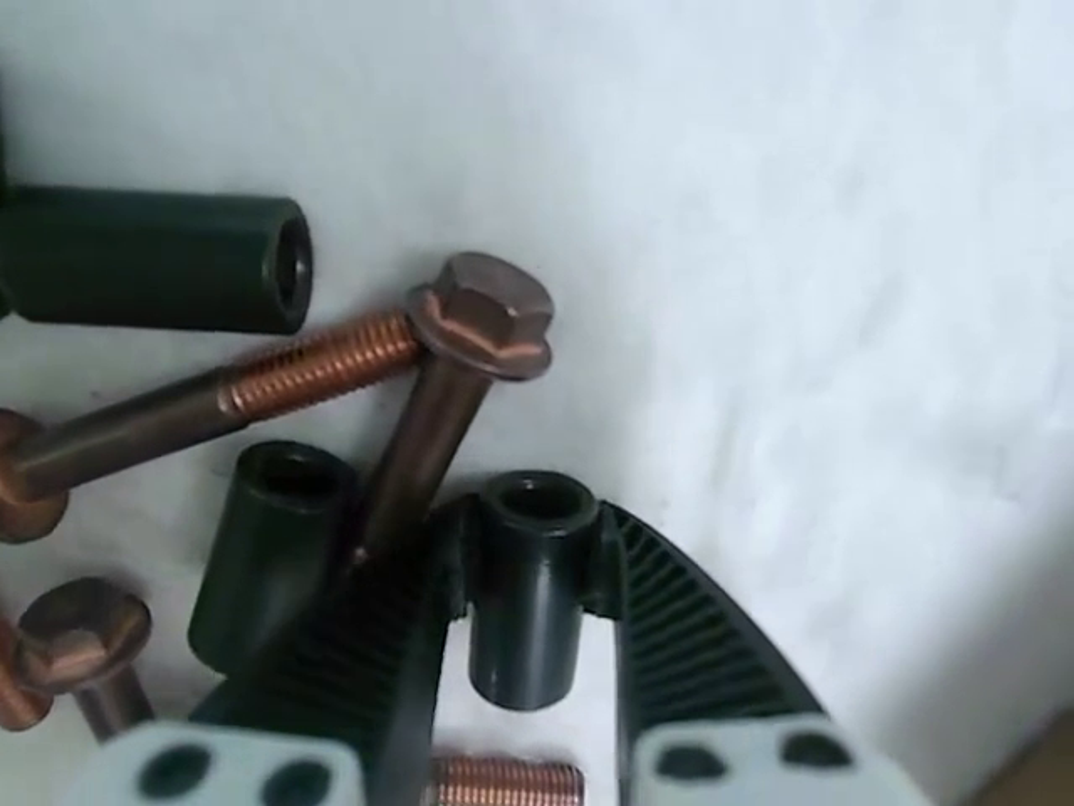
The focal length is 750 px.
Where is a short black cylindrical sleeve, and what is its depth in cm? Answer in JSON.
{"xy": [529, 607], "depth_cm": 11.7}
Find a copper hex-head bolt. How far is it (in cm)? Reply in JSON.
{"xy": [455, 360], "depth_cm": 10.3}
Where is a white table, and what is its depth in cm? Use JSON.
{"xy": [806, 252], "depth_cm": 10.4}
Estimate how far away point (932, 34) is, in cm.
9.1
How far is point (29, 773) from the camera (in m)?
0.16
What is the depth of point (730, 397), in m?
0.12
